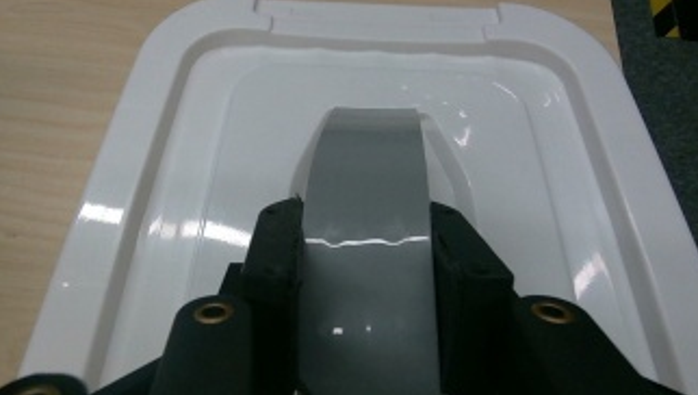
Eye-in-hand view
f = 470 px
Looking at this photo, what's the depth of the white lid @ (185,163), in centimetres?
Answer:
18.7cm
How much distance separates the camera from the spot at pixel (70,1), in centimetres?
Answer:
25.3cm
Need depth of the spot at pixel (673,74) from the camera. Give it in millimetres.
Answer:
1078mm
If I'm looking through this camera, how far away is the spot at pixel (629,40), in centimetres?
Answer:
113.0cm
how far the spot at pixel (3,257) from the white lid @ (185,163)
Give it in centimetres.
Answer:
8.1cm
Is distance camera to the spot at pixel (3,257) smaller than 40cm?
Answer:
yes
